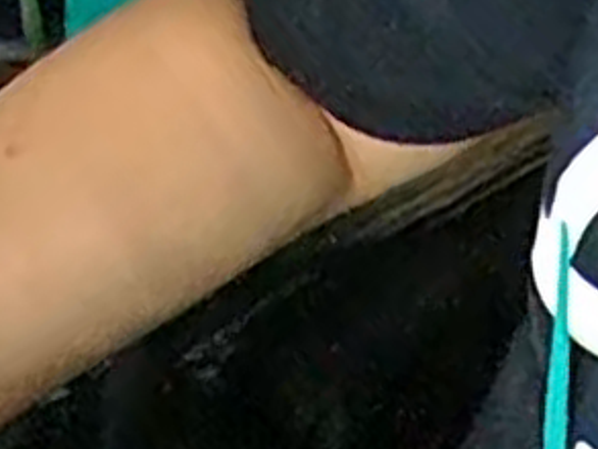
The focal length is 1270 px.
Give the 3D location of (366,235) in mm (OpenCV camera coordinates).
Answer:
(21, 3, 394)

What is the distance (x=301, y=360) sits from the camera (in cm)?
39.0

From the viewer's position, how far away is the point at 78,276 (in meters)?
0.32

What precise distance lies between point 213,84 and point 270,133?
0.02 m

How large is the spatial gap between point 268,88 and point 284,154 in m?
0.02

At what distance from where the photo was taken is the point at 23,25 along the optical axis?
0.63 metres

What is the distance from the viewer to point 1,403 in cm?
31.5

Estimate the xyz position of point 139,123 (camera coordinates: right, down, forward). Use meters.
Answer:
(-0.043, -0.027, 0.339)

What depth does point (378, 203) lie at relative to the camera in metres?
0.40

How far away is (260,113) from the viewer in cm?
36.3

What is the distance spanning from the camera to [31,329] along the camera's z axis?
0.32 meters

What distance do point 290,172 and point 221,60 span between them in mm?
38

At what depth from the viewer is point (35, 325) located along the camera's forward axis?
0.32 meters

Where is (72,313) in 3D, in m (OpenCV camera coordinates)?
(-0.057, 0.022, 0.323)

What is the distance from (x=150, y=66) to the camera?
34.8 centimetres
